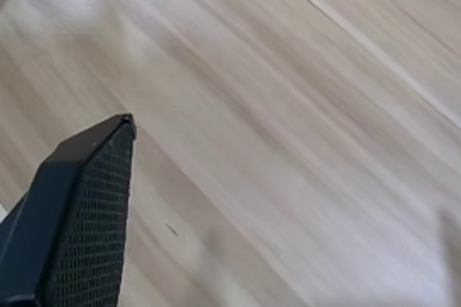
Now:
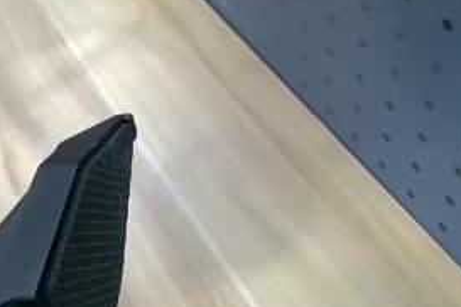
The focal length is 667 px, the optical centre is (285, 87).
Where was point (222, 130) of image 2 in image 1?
out of view
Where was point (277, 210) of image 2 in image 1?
out of view
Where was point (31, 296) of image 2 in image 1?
on the gripper
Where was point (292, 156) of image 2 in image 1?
out of view
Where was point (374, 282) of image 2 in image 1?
out of view
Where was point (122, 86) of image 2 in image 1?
out of view
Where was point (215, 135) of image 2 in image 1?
out of view
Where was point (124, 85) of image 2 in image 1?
out of view
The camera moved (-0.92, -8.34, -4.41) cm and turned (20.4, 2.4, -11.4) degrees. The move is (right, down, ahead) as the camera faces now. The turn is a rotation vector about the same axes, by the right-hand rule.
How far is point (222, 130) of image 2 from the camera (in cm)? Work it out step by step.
Same point in image 1: out of view, so can't triangulate
Estimated depth ≈ 39.5 cm
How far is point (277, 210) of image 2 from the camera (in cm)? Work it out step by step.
Same point in image 1: out of view, so can't triangulate
Estimated depth ≈ 36.4 cm
